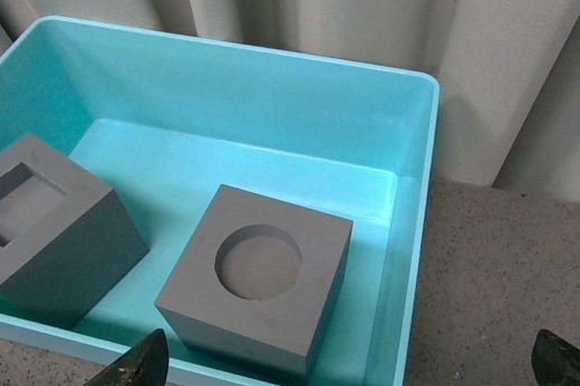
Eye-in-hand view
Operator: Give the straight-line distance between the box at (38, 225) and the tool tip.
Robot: about 244 millimeters
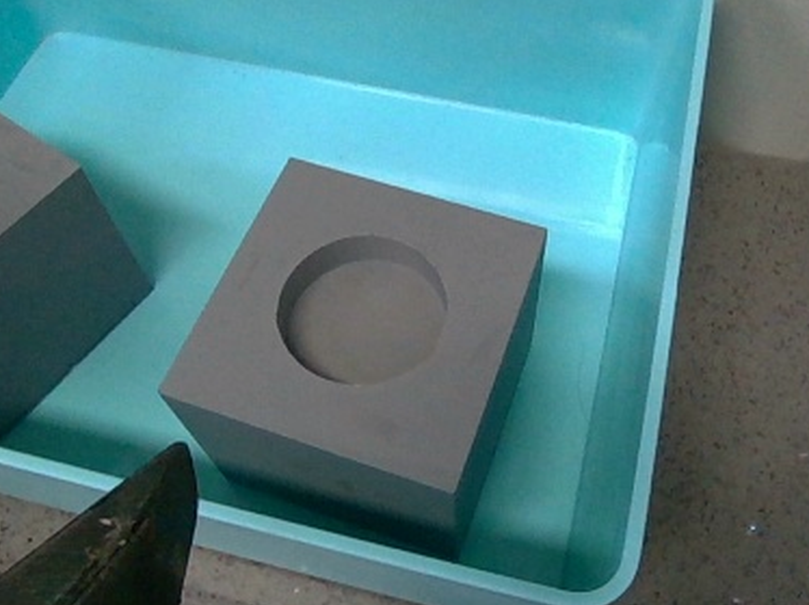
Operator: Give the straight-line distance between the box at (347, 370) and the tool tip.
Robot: about 160 millimeters
